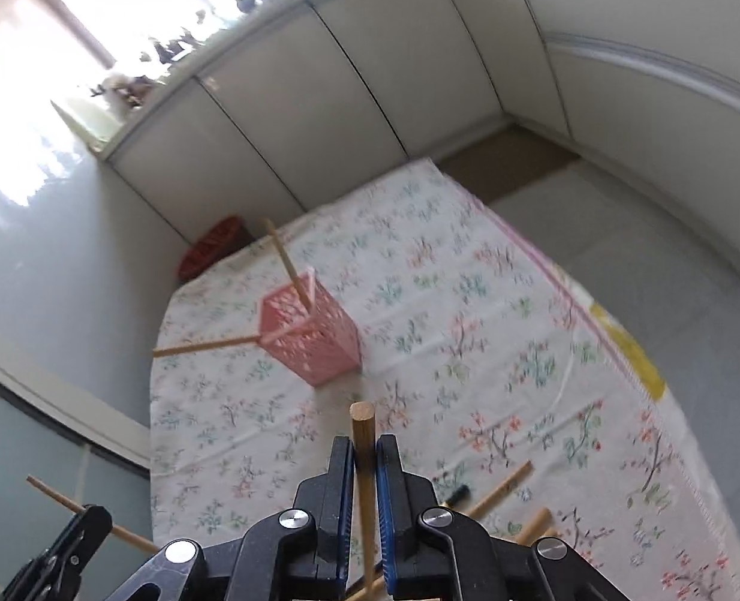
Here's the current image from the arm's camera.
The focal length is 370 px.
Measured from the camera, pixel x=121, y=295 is 77 centimetres away.
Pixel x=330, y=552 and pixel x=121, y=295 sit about 93 centimetres from each other.
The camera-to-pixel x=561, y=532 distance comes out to 20 centimetres.
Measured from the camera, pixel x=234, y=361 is 53 centimetres away.
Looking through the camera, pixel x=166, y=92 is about 87 centimetres away.
